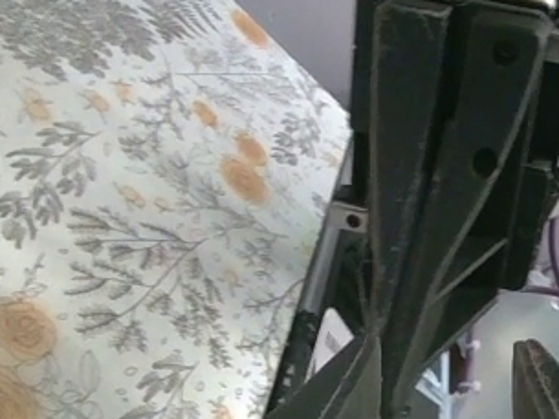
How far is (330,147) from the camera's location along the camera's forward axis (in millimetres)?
673

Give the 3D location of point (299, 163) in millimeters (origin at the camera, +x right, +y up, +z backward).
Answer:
(19, 34, -612)

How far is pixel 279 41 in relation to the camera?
80.6 centimetres

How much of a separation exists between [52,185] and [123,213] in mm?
38

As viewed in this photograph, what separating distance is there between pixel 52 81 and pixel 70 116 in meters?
0.024

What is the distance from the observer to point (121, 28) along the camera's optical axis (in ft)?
1.827

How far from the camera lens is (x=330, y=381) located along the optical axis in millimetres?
118

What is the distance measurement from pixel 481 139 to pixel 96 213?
24.0 centimetres

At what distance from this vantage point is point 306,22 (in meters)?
0.795

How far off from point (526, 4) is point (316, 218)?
34.7cm

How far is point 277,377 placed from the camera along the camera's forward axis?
0.419 m

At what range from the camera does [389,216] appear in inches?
9.19

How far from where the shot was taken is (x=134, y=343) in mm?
377

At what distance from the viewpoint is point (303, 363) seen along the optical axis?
1.463 feet

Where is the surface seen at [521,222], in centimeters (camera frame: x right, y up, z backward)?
(8.4, -0.4, -26.2)

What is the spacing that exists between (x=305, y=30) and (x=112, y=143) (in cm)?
37.9

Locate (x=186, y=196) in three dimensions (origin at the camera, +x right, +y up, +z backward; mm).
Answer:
(-50, 7, -482)

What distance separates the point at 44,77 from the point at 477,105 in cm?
29.7
